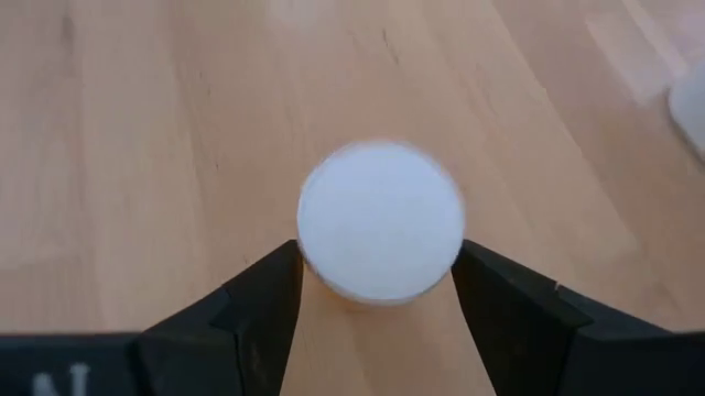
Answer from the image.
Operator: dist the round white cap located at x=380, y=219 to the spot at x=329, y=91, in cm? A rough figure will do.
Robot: ~11 centimeters
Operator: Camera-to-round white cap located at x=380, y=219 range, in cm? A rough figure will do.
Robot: ~10 centimeters
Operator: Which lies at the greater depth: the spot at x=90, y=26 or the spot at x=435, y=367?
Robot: The spot at x=90, y=26
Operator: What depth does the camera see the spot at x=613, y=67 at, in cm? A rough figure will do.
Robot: ~21 centimeters
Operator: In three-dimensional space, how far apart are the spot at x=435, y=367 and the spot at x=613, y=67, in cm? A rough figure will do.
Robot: ~20 centimeters
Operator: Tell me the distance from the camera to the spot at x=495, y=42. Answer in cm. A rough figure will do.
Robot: ~21 centimeters
